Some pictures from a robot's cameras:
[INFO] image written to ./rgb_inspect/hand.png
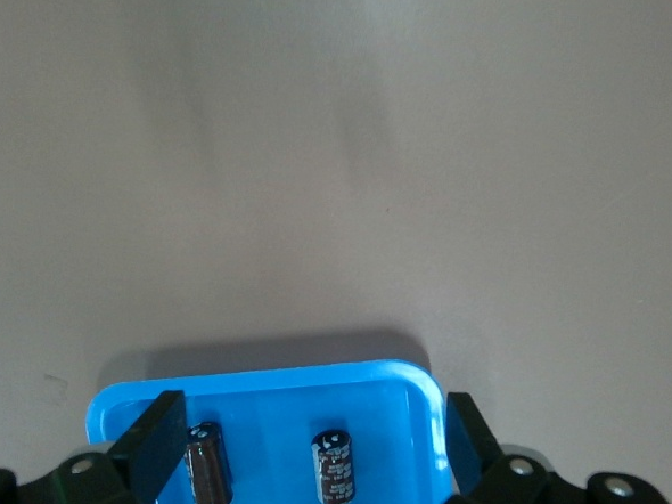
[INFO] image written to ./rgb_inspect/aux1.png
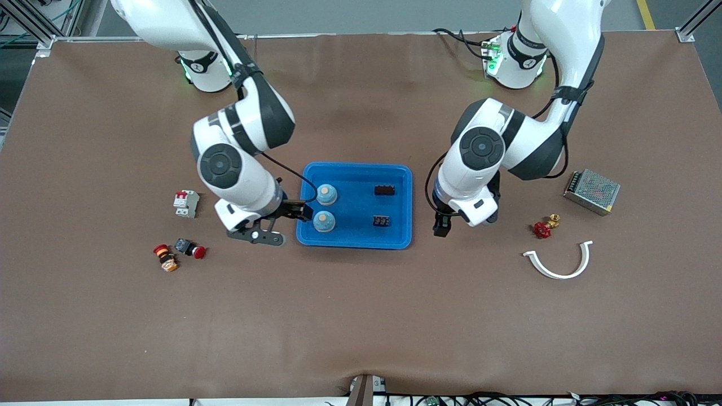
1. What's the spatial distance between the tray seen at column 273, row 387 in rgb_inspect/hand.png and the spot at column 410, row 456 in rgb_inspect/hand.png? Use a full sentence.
Between the tray seen at column 273, row 387 in rgb_inspect/hand.png and the spot at column 410, row 456 in rgb_inspect/hand.png, the distance is 5.0 inches.
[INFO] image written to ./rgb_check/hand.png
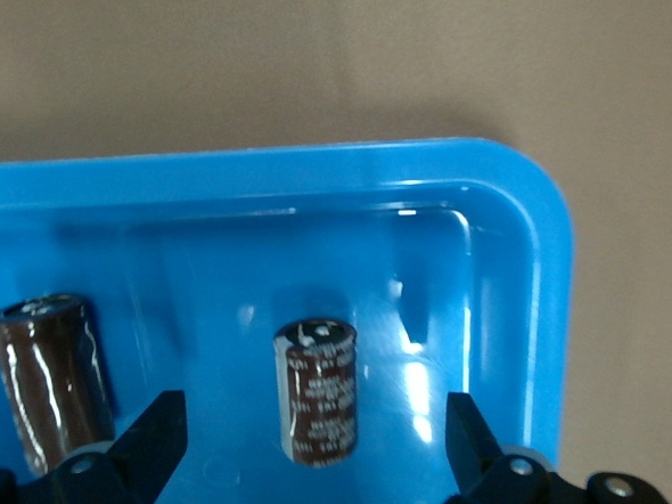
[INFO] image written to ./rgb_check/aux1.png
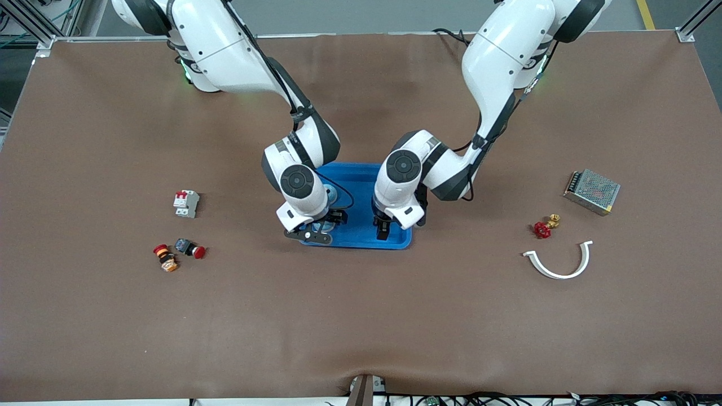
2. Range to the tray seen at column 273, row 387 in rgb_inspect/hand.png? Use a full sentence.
From where the picture was taken, the tray seen at column 273, row 387 in rgb_inspect/hand.png is about 12.3 inches away.
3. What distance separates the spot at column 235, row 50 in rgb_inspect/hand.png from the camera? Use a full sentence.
The estimated depth of the spot at column 235, row 50 in rgb_inspect/hand.png from the camera is 12.0 inches.
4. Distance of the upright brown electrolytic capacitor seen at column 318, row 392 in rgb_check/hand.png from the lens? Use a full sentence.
From the look of it, the upright brown electrolytic capacitor seen at column 318, row 392 in rgb_check/hand.png is 5.9 inches from the camera.
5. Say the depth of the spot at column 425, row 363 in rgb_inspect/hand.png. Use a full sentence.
The camera's distance to the spot at column 425, row 363 in rgb_inspect/hand.png comes out to 13.2 inches.
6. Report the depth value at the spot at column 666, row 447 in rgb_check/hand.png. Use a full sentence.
In camera coordinates, the spot at column 666, row 447 in rgb_check/hand.png has a depth of 7.4 inches.
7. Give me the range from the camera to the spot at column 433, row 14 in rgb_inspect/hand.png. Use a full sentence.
From the look of it, the spot at column 433, row 14 in rgb_inspect/hand.png is 11.5 inches from the camera.
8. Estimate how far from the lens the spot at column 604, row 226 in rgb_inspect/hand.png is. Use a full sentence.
The depth at the spot at column 604, row 226 in rgb_inspect/hand.png is 12.1 inches.
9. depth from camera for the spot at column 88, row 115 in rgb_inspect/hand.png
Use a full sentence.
The spot at column 88, row 115 in rgb_inspect/hand.png has a depth from the camera of 12.5 inches.
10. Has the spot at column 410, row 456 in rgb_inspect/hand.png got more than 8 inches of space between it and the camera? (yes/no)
Yes
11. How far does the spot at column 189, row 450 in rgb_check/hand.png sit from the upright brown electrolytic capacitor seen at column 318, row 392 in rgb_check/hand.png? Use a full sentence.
The estimated distance from the spot at column 189, row 450 in rgb_check/hand.png to the upright brown electrolytic capacitor seen at column 318, row 392 in rgb_check/hand.png is 3.2 inches.
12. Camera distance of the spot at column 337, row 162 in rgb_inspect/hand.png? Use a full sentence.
The camera is separated from the spot at column 337, row 162 in rgb_inspect/hand.png by 12.3 inches.
